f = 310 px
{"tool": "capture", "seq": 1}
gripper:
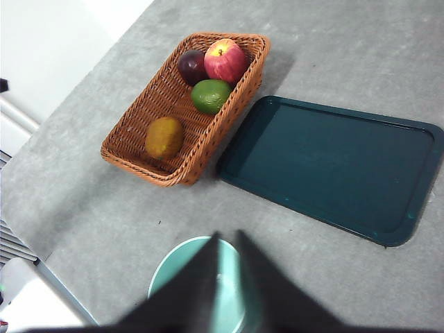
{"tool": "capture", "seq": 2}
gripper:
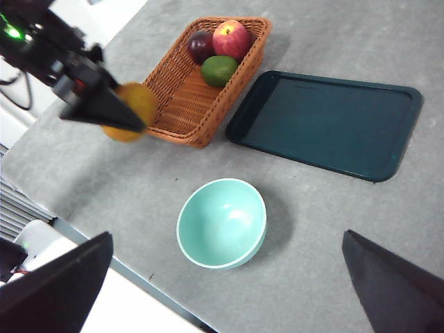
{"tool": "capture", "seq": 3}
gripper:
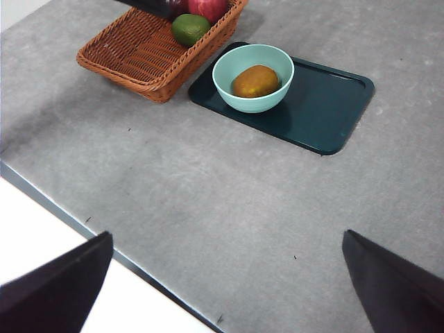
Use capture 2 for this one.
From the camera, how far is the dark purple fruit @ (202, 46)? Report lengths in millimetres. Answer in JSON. {"value_mm": 591}
